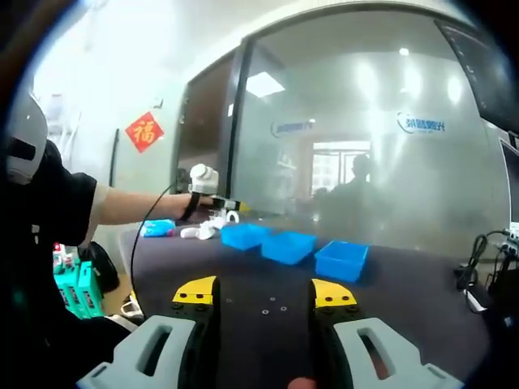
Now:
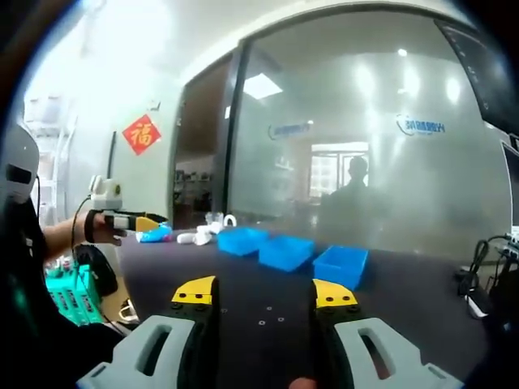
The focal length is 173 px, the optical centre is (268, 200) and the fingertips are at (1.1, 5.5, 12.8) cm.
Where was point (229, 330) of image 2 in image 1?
[233, 321]
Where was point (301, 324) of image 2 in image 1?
[301, 320]
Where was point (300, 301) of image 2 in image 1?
[302, 293]
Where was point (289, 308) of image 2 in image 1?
[291, 300]
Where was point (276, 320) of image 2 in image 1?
[279, 309]
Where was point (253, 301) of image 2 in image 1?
[255, 294]
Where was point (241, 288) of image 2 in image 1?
[244, 281]
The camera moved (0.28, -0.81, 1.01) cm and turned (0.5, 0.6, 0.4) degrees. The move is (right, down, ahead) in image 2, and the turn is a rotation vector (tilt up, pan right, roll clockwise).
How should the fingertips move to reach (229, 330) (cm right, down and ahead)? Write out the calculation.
Same point in image 1: (233, 321)
Lens distortion: too large to triangulate
Depth ~ 20.1 cm
Right of the camera ~ -5.8 cm
Down from the camera ~ 19.6 cm
From the fingertips = (right, down, depth) - fingertips = (-5.8, 19.6, 20.1) - (1.1, 5.5, 12.8) = (-6.9, 14.1, 7.3) cm
Between the fingers? no
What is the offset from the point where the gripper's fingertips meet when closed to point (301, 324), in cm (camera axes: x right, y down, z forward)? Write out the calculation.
Same point in image 1: (301, 320)
Lens distortion: too large to triangulate
Depth ~ 22.2 cm
Right of the camera ~ 5.4 cm
Down from the camera ~ 20.1 cm
From the fingertips = (right, down, depth) - fingertips = (5.4, 20.1, 22.2) - (1.1, 5.5, 12.8) = (4.3, 14.6, 9.4) cm
Between the fingers? no
